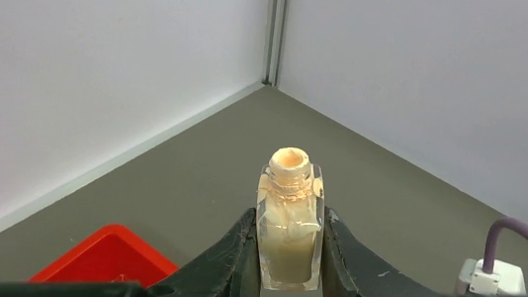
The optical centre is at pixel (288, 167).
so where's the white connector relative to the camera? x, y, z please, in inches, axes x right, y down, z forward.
(6.6, 3.4, 11.6)

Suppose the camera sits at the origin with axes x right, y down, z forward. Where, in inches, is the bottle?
(0.0, 0.6, 4.4)

